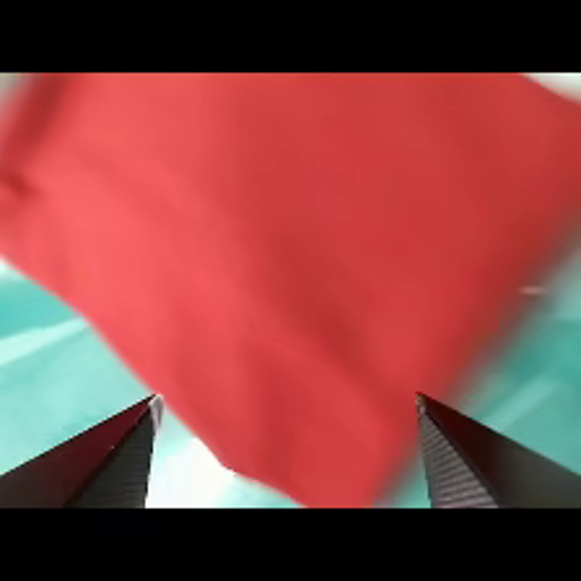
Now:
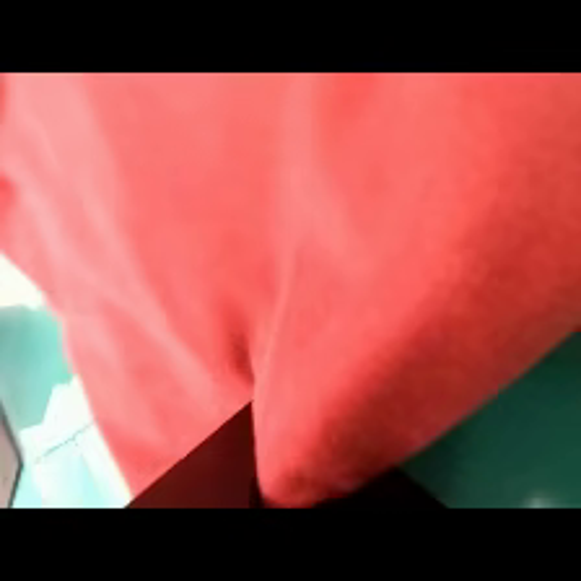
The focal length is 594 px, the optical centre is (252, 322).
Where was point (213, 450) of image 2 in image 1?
on the gripper
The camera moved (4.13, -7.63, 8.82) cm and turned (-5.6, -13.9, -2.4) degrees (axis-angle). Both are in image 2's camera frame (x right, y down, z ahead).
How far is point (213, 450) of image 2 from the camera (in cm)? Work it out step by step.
In image 1: it moves with the camera, so can't triangulate
Estimated depth ≈ 12.7 cm
